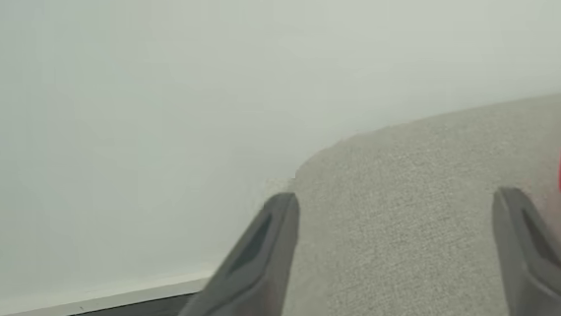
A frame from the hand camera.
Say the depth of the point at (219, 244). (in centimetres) Roughly 71.2 centimetres
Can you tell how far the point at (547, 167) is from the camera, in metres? Roughly 0.294 metres
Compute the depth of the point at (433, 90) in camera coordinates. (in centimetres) Roughly 56.5 centimetres
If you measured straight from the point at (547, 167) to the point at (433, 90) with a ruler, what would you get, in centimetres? Roughly 28.6 centimetres
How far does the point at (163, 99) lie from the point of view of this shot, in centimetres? Roughly 57.4 centimetres
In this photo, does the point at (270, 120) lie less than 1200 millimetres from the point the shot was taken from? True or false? True
